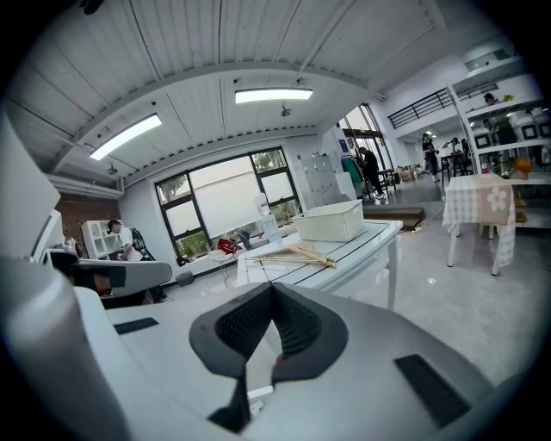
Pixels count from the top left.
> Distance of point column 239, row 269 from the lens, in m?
0.645 m.
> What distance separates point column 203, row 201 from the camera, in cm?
304.5 cm.
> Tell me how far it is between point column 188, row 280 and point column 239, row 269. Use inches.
110.7 in.
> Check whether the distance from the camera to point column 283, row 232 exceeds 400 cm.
Nope.
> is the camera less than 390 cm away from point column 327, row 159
Yep.
